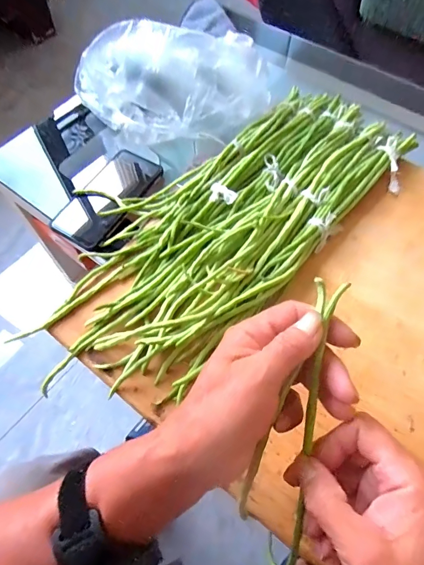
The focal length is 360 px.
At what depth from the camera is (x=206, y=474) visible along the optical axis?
230mm

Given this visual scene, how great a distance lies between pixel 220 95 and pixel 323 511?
524 mm

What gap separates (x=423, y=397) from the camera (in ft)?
1.237

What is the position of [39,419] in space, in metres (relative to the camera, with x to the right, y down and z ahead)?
(-0.383, 0.304, 0.809)

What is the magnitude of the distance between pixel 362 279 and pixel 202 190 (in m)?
0.231

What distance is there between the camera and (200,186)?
47.8cm

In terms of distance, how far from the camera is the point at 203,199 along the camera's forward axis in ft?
1.556

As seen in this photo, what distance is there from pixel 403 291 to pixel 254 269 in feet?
0.605

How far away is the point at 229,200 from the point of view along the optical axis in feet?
1.517

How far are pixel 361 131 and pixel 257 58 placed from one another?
18.9cm

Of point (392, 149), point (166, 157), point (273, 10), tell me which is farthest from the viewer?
point (273, 10)

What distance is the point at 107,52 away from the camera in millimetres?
516

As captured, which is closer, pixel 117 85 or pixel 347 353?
pixel 347 353

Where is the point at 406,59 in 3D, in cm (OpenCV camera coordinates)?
(54.0, -62.0, 101.3)

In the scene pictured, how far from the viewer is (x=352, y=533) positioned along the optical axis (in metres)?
0.214

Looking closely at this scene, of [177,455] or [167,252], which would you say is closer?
[177,455]

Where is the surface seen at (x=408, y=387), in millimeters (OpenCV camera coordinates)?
(207, 111, 384)

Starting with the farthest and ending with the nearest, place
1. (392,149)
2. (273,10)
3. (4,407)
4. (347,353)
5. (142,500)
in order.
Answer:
(273,10)
(4,407)
(392,149)
(347,353)
(142,500)

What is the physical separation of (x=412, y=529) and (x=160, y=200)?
42.4 centimetres

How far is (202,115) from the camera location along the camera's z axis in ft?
1.846

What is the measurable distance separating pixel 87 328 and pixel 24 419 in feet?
1.754

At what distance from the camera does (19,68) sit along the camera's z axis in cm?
134.0

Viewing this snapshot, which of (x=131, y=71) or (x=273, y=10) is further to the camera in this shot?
(x=273, y=10)
